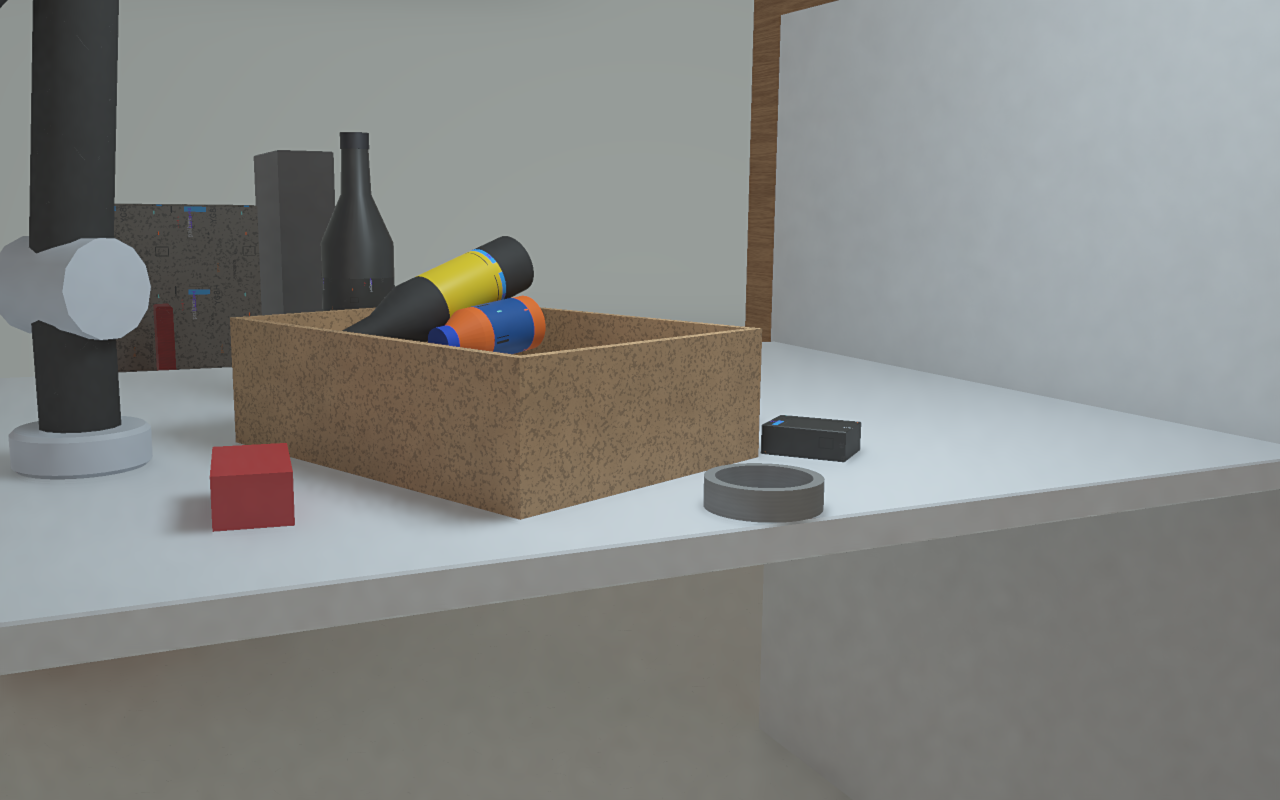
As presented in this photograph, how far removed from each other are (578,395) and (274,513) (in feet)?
0.78

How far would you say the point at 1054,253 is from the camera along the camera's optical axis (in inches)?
55.62

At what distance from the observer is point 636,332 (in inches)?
44.86

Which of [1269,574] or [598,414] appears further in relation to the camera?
[1269,574]

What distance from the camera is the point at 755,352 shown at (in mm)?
1047

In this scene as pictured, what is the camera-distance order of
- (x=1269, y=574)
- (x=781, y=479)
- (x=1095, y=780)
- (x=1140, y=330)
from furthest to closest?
(x=1095, y=780), (x=1140, y=330), (x=1269, y=574), (x=781, y=479)

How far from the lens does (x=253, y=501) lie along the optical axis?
813 mm

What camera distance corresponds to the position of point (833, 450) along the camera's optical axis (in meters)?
1.05

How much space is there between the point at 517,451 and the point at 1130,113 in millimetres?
868

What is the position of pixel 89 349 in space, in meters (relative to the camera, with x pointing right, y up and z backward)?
(-0.460, 0.042, -0.963)

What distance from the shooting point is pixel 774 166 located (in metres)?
6.06

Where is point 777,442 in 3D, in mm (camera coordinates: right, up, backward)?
(128, -40, -1075)

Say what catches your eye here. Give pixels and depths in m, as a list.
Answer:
- block (251, 487): 0.811 m
- bottle (494, 327): 1.078 m

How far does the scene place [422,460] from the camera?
91.7 centimetres

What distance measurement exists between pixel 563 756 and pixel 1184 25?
1.47 meters

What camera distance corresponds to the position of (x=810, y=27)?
184.1cm

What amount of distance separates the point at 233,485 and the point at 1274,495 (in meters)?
1.00

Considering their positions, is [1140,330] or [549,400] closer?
[549,400]
